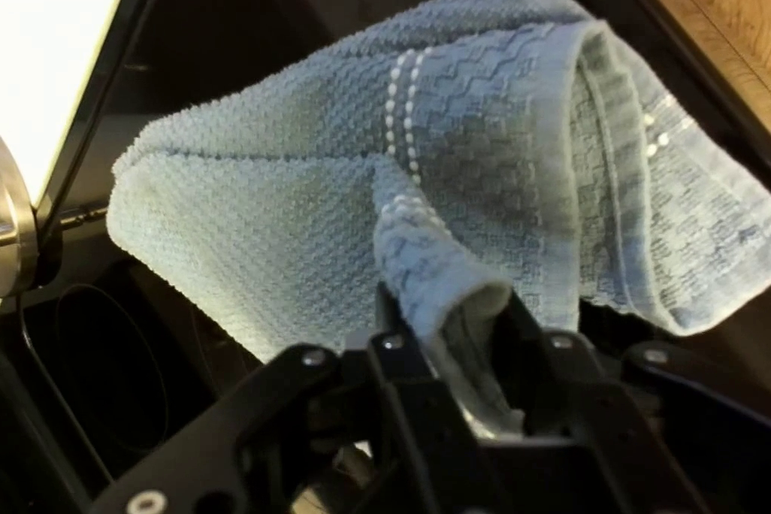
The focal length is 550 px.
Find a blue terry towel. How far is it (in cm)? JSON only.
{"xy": [473, 158], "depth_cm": 18.1}
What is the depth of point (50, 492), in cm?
50.9
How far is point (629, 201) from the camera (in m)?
0.172
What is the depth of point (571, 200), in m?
0.172
